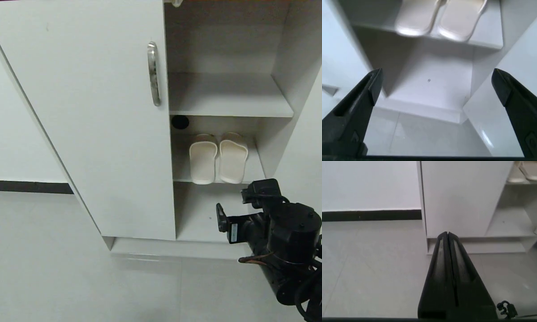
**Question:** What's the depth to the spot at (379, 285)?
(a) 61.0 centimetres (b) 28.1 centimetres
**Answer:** (a) 61.0 centimetres

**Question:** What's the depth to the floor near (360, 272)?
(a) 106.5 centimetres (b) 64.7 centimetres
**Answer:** (b) 64.7 centimetres

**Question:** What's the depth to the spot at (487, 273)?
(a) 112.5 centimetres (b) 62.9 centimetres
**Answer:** (b) 62.9 centimetres

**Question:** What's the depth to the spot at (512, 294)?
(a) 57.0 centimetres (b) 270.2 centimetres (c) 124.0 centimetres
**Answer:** (a) 57.0 centimetres

